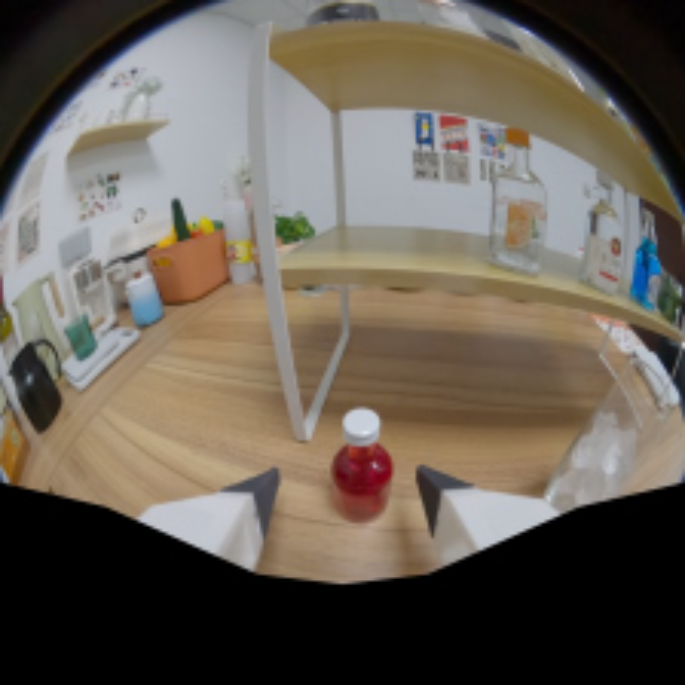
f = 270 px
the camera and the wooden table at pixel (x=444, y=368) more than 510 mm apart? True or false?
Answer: false
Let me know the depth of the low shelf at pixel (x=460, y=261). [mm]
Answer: 151 mm
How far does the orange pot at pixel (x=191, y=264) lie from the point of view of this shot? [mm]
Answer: 511 mm
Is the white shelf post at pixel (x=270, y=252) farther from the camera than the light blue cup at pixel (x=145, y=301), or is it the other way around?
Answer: the light blue cup
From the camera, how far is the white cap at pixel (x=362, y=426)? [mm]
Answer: 123 mm
